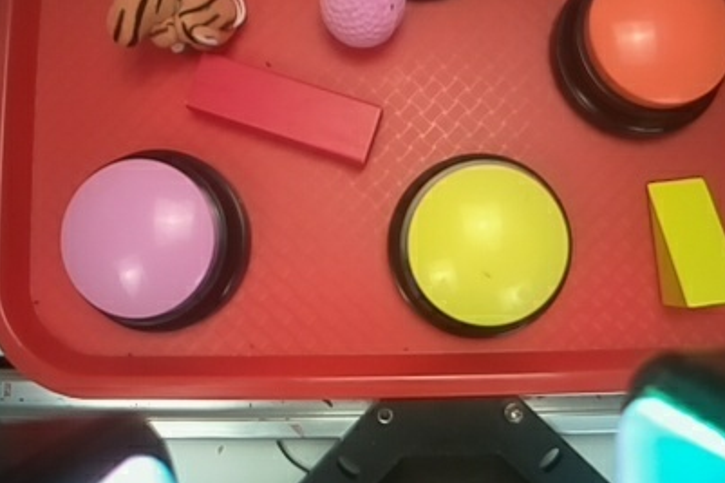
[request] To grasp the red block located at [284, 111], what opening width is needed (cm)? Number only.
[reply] 2.8
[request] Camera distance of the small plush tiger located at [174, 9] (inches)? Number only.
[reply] 10.9
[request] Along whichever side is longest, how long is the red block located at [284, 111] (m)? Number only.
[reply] 0.093
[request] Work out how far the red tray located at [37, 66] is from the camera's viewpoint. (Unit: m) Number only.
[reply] 0.300
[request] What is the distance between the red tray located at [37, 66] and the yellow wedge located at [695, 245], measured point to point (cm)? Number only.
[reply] 34.7
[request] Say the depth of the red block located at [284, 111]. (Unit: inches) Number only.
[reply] 11.4
